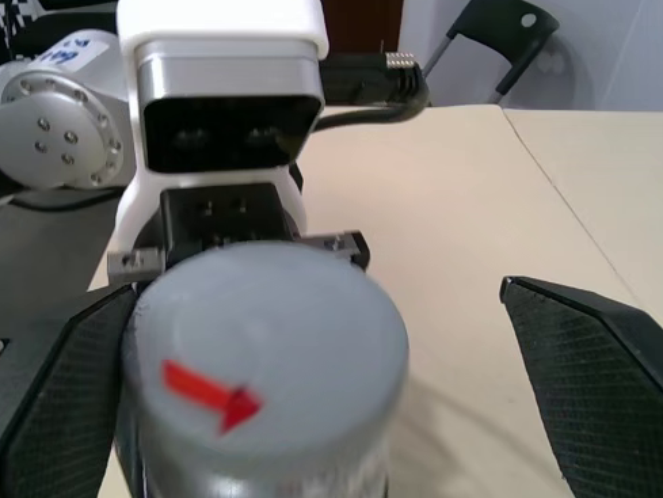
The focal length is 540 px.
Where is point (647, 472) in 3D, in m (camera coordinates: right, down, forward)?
(0.038, 0.027, 0.068)

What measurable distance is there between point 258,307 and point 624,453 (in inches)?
2.22

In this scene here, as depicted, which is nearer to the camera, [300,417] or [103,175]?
[300,417]

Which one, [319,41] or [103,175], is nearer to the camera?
[319,41]

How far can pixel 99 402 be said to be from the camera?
7.8 centimetres

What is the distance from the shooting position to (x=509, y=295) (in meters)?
0.101

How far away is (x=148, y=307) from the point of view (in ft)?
0.305

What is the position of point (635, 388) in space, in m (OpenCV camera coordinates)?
(0.038, 0.018, 0.070)

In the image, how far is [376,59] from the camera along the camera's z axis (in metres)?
0.142

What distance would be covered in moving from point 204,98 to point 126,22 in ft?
0.074

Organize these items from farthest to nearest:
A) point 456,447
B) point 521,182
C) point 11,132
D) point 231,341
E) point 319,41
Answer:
1. point 521,182
2. point 456,447
3. point 11,132
4. point 319,41
5. point 231,341

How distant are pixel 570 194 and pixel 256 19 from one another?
467 mm

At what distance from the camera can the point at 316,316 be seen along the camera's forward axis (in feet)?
0.297

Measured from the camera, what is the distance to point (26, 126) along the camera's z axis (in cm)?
20.8

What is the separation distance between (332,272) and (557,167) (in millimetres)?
518

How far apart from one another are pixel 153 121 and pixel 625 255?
42.9 cm

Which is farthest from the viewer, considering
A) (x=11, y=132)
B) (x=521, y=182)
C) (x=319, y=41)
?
(x=521, y=182)

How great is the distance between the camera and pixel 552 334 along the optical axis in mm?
88

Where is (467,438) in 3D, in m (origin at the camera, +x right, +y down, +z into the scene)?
(0.074, 0.104, 0.297)

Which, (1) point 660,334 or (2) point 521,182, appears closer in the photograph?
(1) point 660,334

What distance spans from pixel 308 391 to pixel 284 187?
90mm

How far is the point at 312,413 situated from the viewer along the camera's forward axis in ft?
0.255

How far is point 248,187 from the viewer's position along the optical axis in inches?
5.98
